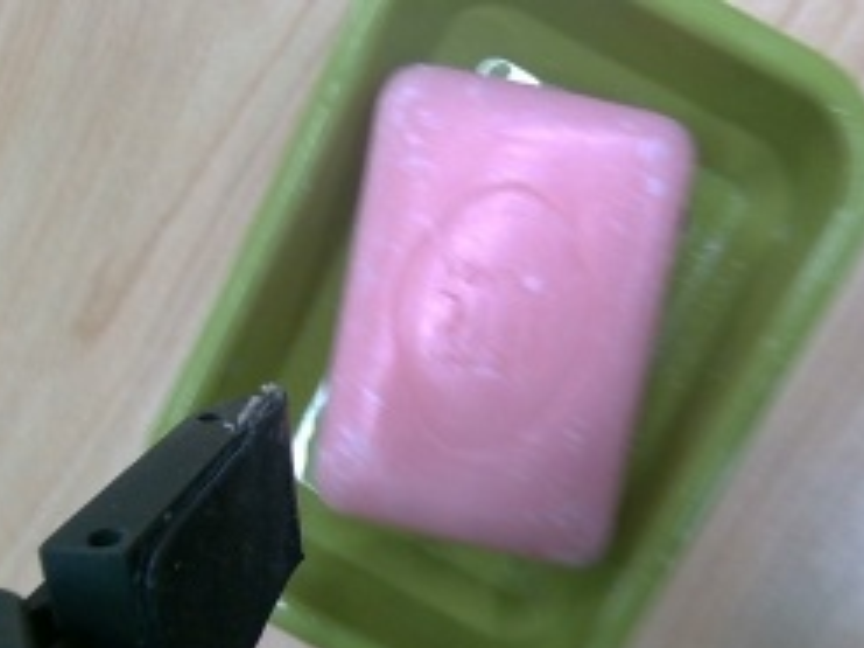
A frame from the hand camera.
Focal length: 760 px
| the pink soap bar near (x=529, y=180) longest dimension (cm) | 7.3 |
